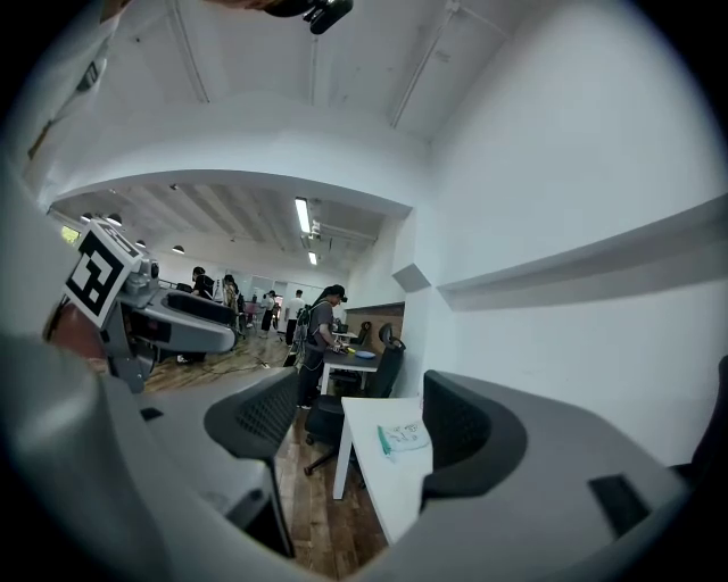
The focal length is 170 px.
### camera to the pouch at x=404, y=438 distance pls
~49 cm

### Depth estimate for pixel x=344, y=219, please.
~356 cm

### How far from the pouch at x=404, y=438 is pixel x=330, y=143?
~205 cm

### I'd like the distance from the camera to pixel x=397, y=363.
~103 cm

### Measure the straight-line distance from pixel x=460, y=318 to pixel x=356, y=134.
~186 cm

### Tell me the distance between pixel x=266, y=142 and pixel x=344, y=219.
~246 cm

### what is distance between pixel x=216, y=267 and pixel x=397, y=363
~574 cm

